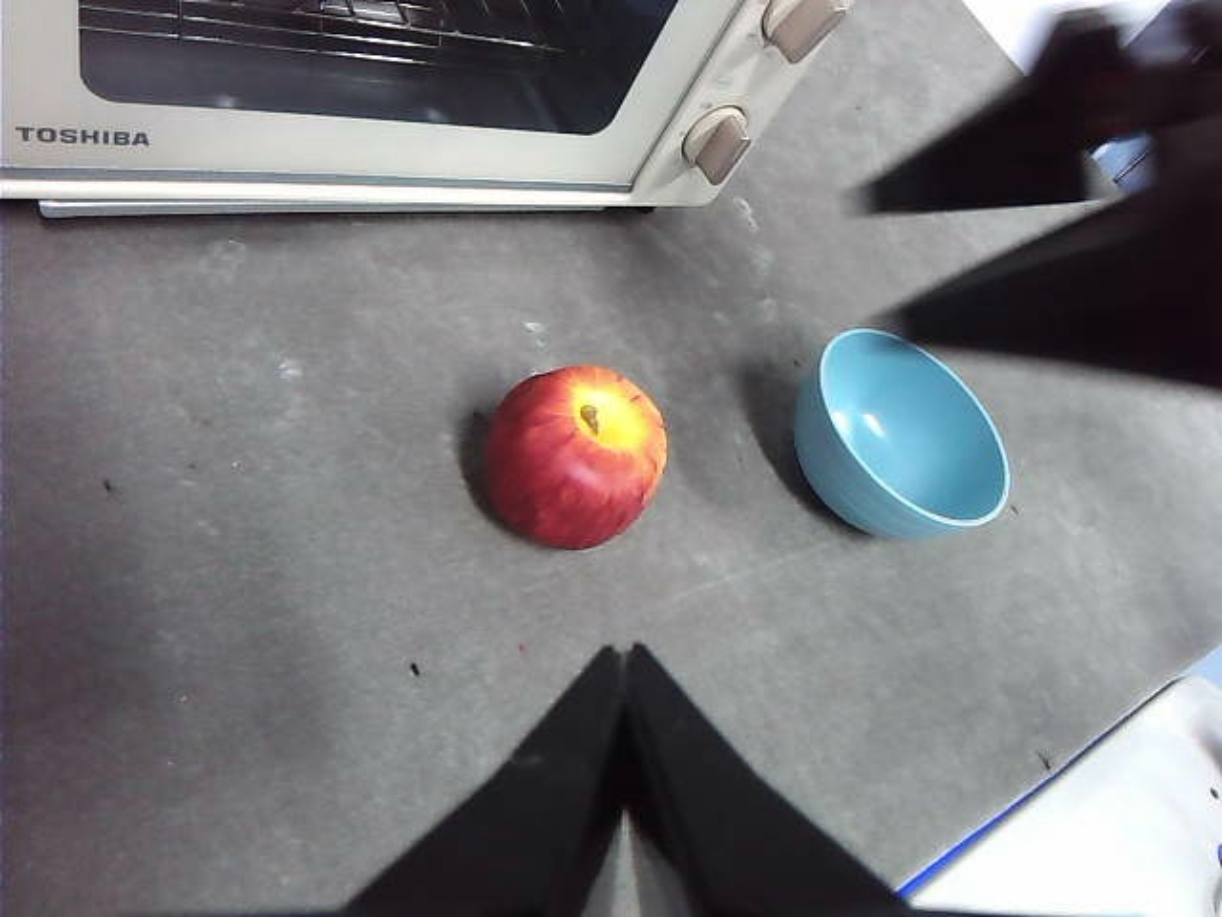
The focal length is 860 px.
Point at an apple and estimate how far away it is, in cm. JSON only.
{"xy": [573, 459], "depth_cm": 33.5}
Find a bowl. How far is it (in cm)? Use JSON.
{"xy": [902, 430], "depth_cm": 50.6}
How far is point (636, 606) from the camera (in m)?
0.382
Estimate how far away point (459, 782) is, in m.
0.308
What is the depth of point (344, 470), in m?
0.352
